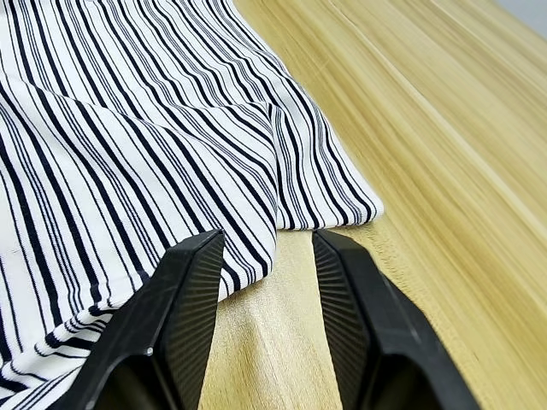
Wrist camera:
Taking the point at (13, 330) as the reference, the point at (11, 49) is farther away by 8.8 centimeters.
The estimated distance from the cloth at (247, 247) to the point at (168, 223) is 4.6 centimeters.
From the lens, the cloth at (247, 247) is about 14.0 centimeters away.
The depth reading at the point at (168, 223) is 14.3 centimeters.
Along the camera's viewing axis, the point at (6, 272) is 11.5 centimeters out.
